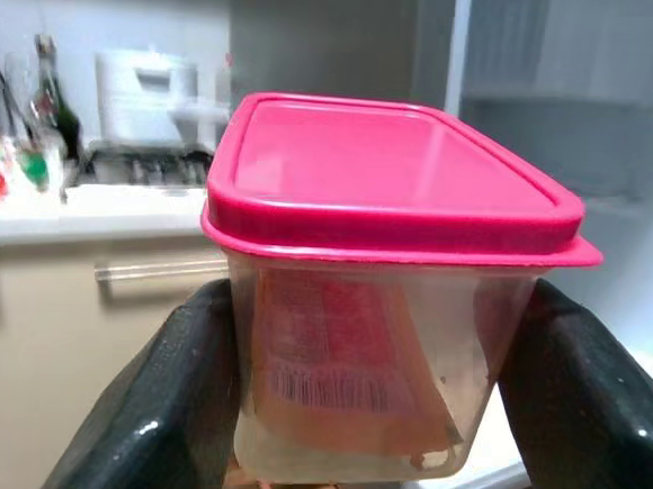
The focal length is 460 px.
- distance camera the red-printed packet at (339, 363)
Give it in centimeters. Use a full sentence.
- The depth of the red-printed packet at (339, 363) is 8.4cm.
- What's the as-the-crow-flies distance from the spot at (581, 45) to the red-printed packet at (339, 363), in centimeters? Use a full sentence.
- Measured point to point, the spot at (581, 45) and the red-printed packet at (339, 363) are 43.2cm apart.
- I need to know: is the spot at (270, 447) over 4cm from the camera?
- yes
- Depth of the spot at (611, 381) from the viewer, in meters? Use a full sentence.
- The distance between the lens and the spot at (611, 381) is 0.061m.
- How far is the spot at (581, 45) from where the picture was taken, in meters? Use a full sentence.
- In this image, the depth of the spot at (581, 45) is roughly 0.396m.
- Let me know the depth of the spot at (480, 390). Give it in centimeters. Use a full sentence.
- From the viewpoint of this photo, the spot at (480, 390) is 9.0cm away.
